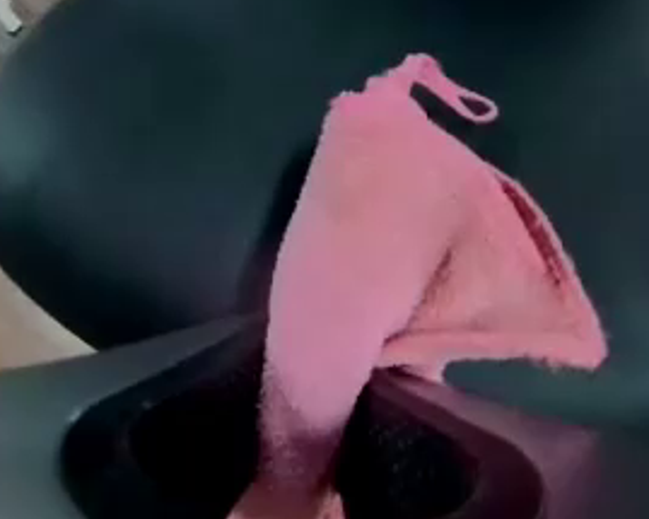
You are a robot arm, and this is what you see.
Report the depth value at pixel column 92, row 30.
approximately 15.6 centimetres
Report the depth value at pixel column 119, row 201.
approximately 12.9 centimetres
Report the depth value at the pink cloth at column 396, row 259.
approximately 9.0 centimetres
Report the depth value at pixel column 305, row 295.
approximately 9.2 centimetres
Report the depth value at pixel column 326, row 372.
approximately 9.2 centimetres
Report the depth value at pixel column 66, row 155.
approximately 13.4 centimetres
